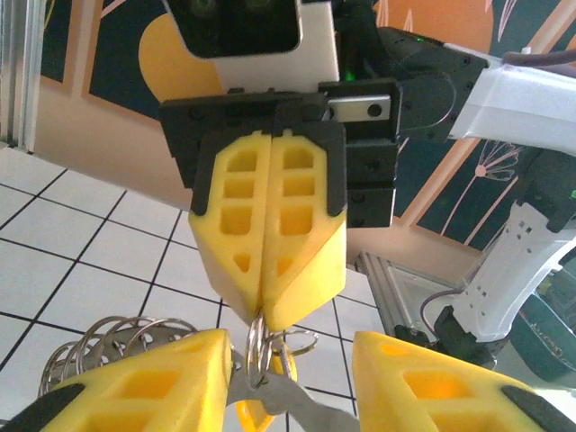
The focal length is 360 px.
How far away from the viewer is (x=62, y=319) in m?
0.395

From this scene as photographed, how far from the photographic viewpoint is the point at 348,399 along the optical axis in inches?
18.91

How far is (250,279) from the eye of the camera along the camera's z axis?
10.1cm

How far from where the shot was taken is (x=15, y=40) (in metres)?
0.541

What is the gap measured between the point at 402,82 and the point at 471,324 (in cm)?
40.3

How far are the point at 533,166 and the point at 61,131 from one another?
29.03 inches

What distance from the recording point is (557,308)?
2.780 ft

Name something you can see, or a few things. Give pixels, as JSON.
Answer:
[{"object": "silver key", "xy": [283, 395]}]

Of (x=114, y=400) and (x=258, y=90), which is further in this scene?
(x=258, y=90)

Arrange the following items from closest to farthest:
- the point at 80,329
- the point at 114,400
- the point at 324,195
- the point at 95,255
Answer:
the point at 114,400 → the point at 324,195 → the point at 80,329 → the point at 95,255

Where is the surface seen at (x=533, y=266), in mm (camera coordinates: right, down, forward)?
(285, 56, 407)

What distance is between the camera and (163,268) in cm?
52.2

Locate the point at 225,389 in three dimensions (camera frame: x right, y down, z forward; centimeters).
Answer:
(-1.6, 4.4, 9.1)

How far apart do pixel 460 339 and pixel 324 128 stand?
482mm

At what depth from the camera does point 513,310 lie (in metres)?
0.450

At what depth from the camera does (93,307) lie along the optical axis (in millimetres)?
423

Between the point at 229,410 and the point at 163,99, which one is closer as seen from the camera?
the point at 229,410
